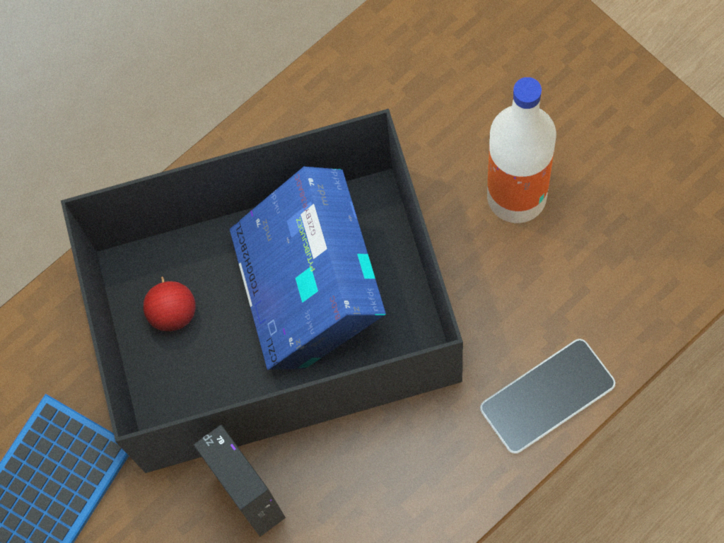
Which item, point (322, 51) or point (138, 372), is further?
point (322, 51)

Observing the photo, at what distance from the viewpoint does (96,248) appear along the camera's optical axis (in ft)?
6.239

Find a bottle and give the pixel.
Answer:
[520,155]

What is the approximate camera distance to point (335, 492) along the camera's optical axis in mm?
1794

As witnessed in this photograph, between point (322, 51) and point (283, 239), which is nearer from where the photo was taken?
point (283, 239)

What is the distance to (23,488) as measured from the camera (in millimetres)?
1803

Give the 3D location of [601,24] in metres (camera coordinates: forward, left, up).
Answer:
(1.980, -0.316, 0.326)

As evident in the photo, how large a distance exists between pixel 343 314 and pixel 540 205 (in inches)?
12.78

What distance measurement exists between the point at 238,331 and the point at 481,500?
0.365 m

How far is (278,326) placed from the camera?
1.790 m

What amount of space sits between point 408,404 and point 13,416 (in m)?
0.487

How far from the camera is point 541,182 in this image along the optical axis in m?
1.794

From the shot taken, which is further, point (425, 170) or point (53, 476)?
point (425, 170)

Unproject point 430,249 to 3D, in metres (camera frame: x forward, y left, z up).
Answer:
(1.708, -0.078, 0.025)

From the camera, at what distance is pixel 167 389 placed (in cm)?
184.5

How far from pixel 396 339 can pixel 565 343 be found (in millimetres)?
206

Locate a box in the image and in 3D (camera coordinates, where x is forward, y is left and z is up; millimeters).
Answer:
(240, 480), at (1628, 132, -227)

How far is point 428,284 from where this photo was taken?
187.1cm

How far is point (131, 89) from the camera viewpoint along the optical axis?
2346mm
